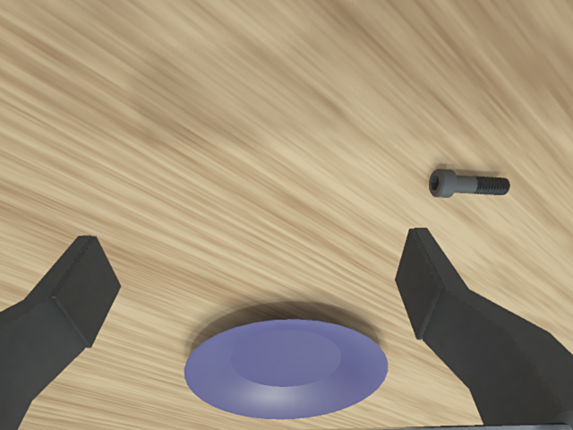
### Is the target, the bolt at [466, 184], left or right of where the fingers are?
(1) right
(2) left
(1) right

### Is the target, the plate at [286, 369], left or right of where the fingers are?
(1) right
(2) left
(1) right

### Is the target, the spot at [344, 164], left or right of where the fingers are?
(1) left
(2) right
(2) right

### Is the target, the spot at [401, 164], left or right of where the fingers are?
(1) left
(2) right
(2) right

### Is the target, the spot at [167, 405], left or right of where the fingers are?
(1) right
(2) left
(2) left

